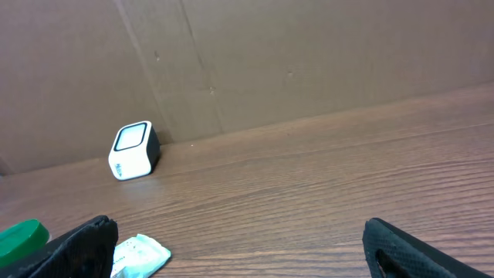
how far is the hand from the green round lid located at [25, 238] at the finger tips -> 36.1 cm
